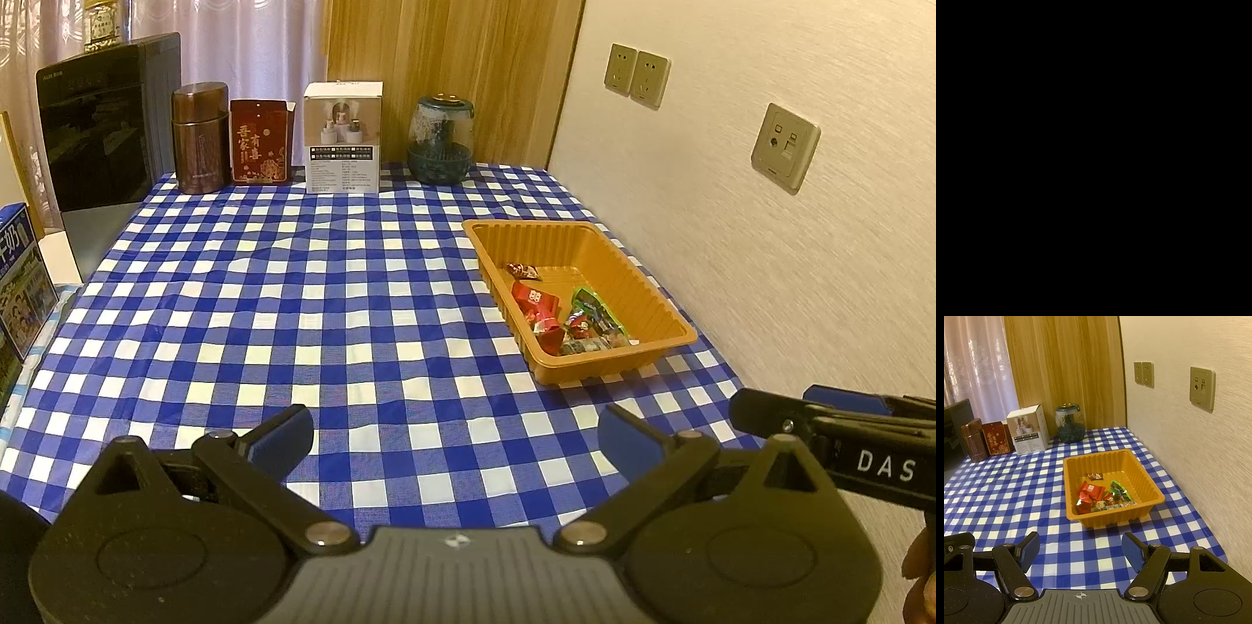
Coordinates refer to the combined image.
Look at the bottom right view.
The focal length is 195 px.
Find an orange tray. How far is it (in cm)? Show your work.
Location: (1146, 475)
Opposite edges: (1065, 495), (1154, 482)
Span in pixels = √((1154 - 1065)² + (495 - 482)²) = 90 px
Actual span ≈ 21.8 cm
Depth = focal length · actual span / span in pixels = 195 · 21.8 / 90 = 47.2 cm
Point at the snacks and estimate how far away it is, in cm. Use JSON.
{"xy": [1092, 489], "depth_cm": 52.0}
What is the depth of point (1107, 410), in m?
0.891
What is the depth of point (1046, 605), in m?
0.051
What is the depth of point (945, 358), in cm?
116.4
